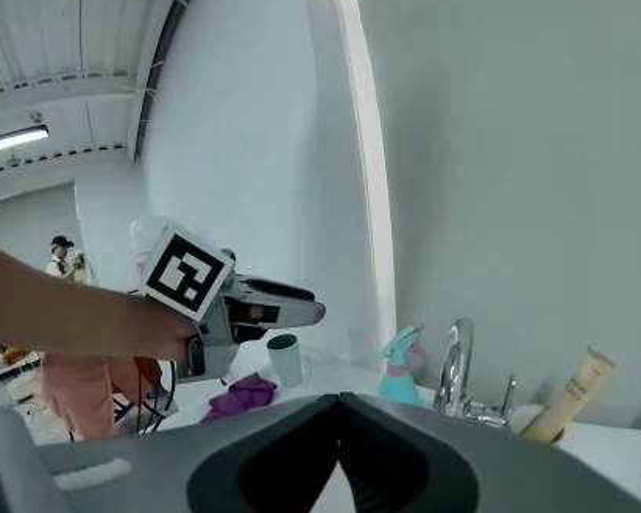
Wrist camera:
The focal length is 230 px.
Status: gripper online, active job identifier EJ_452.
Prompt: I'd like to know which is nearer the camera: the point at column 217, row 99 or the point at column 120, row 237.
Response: The point at column 217, row 99

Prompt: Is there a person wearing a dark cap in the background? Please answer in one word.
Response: Yes

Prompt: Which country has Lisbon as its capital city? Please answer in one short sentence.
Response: Lisbon is the capital city of Portugal.

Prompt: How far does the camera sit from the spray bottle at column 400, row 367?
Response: 33.6 centimeters

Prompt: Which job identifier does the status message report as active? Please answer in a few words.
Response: The identifier is EJ_452.

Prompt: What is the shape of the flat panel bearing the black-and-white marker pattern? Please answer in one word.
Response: Square

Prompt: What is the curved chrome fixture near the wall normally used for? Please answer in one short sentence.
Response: It is a tap, which is normally used to dispense water.

